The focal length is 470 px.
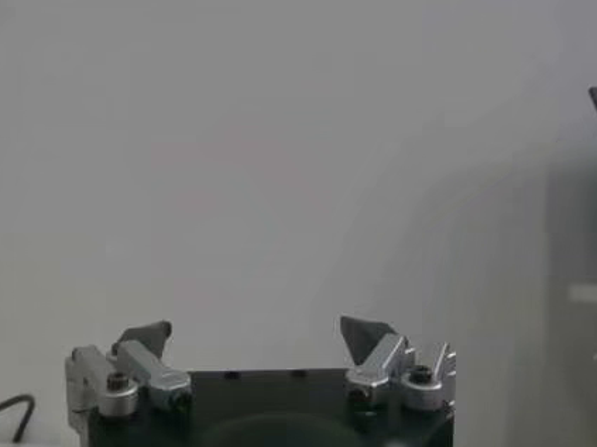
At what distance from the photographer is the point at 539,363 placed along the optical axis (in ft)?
2.064

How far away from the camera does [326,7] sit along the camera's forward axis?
614 mm

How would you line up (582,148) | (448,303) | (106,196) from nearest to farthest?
(106,196) < (448,303) < (582,148)

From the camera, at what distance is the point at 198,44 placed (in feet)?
1.891

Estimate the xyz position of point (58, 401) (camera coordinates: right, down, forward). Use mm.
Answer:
(-275, 204, 500)

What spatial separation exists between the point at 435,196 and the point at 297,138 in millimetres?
193

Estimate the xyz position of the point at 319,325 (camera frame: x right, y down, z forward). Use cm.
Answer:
(2.4, 12.4, 57.2)

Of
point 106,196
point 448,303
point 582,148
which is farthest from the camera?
point 582,148

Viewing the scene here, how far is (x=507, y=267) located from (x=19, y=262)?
60.8 centimetres

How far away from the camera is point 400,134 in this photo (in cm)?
62.0

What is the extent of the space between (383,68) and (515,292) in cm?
33.7

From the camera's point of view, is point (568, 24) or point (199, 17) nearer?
point (199, 17)

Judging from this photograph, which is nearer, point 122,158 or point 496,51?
point 122,158

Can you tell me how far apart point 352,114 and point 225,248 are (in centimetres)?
23.6

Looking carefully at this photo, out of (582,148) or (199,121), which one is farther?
(582,148)

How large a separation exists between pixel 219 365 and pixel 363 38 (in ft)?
1.484

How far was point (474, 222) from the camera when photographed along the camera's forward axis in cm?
63.0

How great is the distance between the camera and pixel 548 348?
0.634 meters

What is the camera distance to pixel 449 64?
0.644 metres

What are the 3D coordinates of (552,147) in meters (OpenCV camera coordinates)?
(0.338, -0.102, 0.666)

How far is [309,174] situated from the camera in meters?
0.589

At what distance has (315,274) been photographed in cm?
57.8

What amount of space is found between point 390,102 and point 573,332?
38.3 cm
